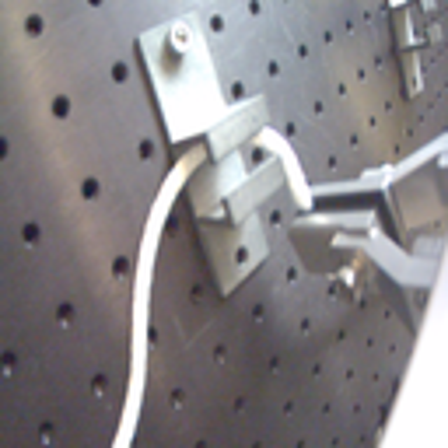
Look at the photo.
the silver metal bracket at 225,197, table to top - 2.9 centimeters.
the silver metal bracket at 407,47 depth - 24.0 centimeters.
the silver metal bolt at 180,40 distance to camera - 13.8 centimeters.
